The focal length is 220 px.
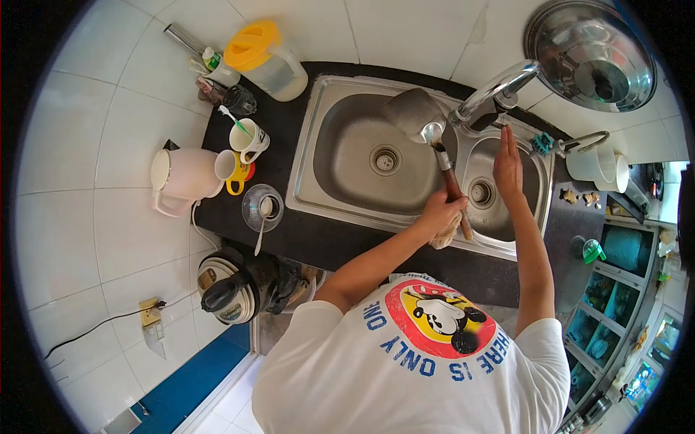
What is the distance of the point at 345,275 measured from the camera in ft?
1.22

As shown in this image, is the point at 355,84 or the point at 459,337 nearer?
the point at 459,337

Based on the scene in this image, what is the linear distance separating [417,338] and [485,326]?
0.09m

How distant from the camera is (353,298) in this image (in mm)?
373

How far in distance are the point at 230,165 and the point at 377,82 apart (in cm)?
43.8

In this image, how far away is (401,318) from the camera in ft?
0.78

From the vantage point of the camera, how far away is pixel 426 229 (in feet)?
1.21

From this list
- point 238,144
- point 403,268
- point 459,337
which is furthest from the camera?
point 403,268

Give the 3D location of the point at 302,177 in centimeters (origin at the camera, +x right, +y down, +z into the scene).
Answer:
(-13.9, -11.5, 57.0)

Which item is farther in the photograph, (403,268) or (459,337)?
(403,268)

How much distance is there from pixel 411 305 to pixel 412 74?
0.55 meters

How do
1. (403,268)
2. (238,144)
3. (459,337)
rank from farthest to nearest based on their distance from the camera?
(403,268), (238,144), (459,337)

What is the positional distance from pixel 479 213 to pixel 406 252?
0.43 metres

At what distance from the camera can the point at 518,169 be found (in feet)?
1.21

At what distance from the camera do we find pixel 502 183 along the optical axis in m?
0.39

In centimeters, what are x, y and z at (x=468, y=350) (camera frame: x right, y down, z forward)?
(12.9, 14.7, 19.8)

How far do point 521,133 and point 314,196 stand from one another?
60.8 centimetres

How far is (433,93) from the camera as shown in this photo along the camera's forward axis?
1.594ft

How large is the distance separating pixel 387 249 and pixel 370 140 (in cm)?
47.5

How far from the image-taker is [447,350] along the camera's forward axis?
201mm

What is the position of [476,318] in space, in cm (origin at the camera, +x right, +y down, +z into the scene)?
(15.8, 12.7, 23.8)

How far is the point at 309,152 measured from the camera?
21.89 inches
